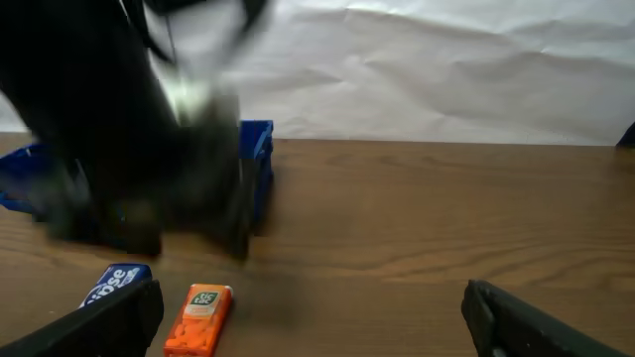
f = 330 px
Locate an orange box with one point.
(201,317)
